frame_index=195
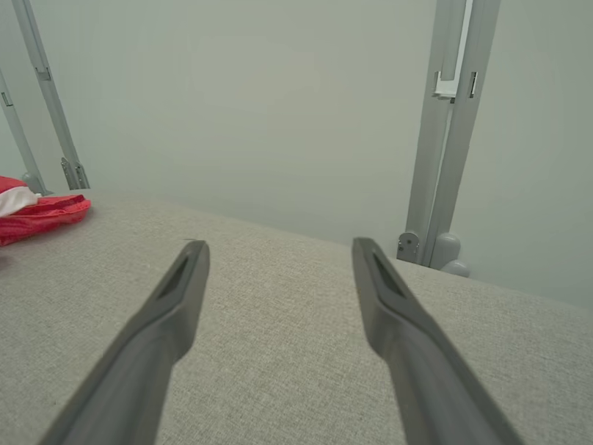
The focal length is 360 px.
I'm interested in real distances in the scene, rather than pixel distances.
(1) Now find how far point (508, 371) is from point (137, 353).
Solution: About 259 mm.
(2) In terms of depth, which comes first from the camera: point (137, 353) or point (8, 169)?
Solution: Point (137, 353).
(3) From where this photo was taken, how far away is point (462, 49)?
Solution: About 509 mm.
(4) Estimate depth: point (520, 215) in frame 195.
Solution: About 573 mm.
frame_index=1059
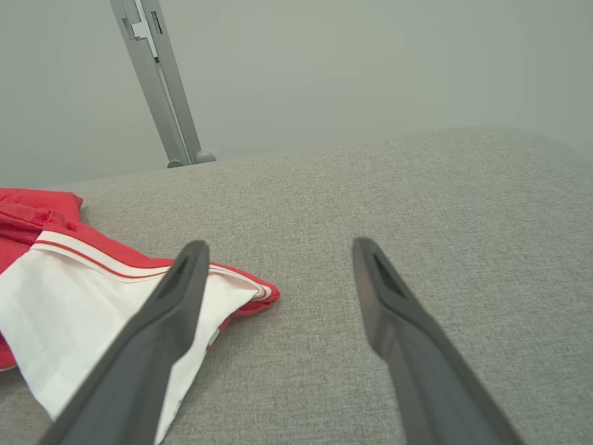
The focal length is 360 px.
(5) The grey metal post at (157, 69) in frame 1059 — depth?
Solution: About 635 mm.
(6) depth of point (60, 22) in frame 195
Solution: About 831 mm.
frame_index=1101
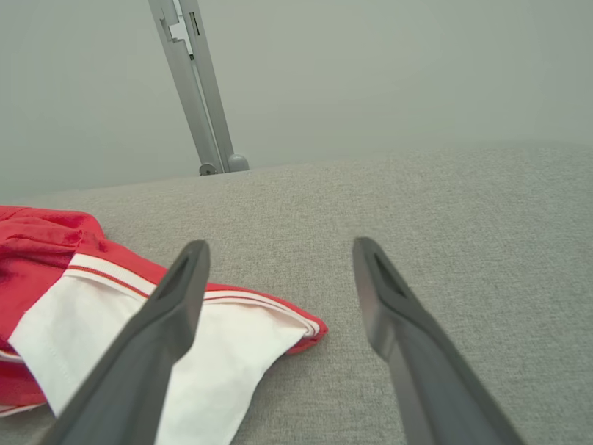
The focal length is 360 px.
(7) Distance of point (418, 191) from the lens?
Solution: About 338 mm.
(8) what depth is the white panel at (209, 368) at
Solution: About 186 mm.
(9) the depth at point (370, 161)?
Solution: About 408 mm.
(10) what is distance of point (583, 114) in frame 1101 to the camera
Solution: About 671 mm.
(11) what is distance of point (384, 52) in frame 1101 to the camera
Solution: About 614 mm.
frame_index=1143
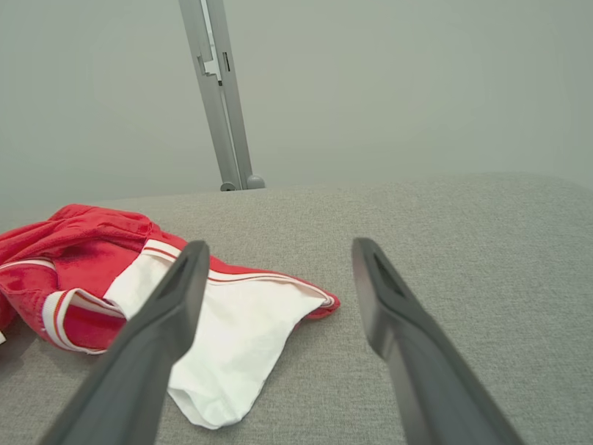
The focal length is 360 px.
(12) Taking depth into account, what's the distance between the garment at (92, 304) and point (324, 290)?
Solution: About 166 mm.
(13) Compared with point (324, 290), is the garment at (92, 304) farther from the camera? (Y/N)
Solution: N.
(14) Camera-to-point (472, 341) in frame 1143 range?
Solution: About 257 mm.
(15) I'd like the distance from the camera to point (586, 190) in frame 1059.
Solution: About 313 mm.
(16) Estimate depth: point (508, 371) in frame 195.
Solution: About 249 mm.
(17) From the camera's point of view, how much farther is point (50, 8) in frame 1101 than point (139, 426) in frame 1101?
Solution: About 498 mm.
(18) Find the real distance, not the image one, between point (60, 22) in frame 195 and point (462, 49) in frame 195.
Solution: About 904 mm.
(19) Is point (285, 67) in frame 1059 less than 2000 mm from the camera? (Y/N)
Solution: Y.
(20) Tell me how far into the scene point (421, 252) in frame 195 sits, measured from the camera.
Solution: About 671 mm.
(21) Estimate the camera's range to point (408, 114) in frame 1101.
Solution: About 678 mm.
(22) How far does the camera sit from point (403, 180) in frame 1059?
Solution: About 341 mm.
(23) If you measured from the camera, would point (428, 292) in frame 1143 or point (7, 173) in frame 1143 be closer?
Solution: Point (428, 292) in frame 1143.
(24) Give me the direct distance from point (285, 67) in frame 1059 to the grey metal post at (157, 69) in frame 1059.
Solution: About 231 mm.
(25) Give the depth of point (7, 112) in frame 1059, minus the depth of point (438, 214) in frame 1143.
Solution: 252 mm.
